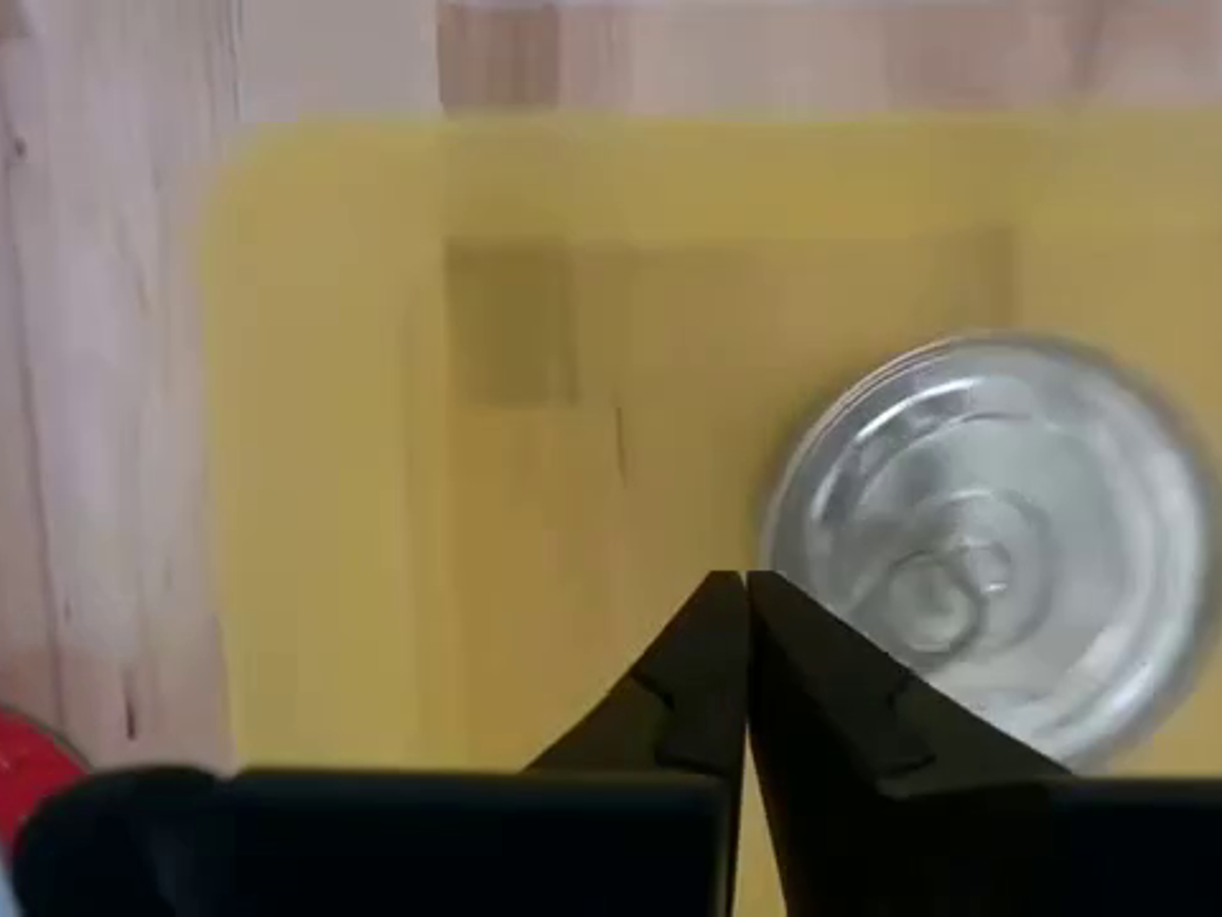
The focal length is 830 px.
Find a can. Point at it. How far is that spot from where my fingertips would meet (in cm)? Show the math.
Where the fingertips would meet: pixel (746, 603), depth ≈ 10.9 cm
Can: pixel (996, 510), depth ≈ 18.7 cm
Forward = object depth - fingertip depth = 18.7 - 10.9 = 7.8 cm
Right of the fingertips ≈ 6.4 cm
Down from the fingertips ≈ -0.8 cm
Distance = √(forward² + right² + down²) = √(7.8² + 6.4² + (-0.8)²) = 10.1 cm
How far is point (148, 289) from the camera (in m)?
0.19
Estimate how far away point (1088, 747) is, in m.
0.19
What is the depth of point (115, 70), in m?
0.18
